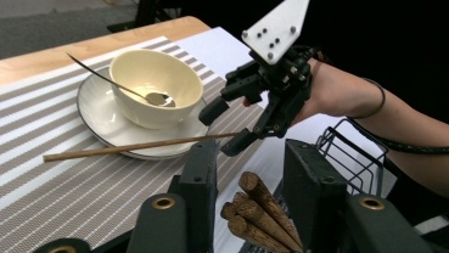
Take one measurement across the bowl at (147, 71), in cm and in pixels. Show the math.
Physical size ≈ 11.8 cm
Opposite edges: (112, 88), (202, 88)
Size in the image = 202 - 112 = 90 px
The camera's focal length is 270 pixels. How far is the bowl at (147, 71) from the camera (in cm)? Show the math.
Distance from the camera = focal length × physical size / size in the image = 270 × 11.8 / 90 = 35.4 cm
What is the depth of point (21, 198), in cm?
26.1
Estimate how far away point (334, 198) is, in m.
0.076
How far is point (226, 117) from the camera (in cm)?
46.2
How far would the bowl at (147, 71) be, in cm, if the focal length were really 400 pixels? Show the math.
Distance from the camera = focal length × physical size / size in the image = 400 × 11.8 / 90 = 52.4 cm
